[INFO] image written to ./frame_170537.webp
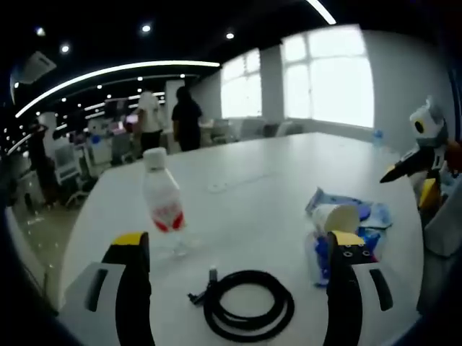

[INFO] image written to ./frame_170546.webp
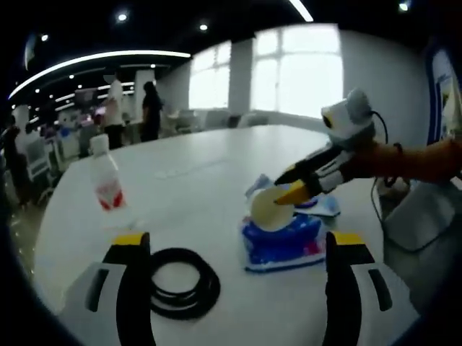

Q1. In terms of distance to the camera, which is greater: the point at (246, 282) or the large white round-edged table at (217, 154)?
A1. large white round-edged table at (217, 154)

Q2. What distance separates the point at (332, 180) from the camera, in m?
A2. 0.16

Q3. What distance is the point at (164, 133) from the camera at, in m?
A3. 2.96

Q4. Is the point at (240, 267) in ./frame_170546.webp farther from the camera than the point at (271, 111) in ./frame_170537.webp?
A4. no

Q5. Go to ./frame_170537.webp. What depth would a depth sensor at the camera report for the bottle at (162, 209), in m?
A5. 0.18

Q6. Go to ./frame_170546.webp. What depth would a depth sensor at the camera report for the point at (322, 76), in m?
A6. 1.76

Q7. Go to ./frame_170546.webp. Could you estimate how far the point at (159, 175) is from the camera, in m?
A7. 0.44

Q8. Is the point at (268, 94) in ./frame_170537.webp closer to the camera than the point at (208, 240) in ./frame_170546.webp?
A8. no

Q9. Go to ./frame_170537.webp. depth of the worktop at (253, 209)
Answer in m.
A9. 0.35

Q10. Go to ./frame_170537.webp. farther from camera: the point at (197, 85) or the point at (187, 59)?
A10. point at (197, 85)

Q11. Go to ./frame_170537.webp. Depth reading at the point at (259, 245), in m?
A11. 0.24

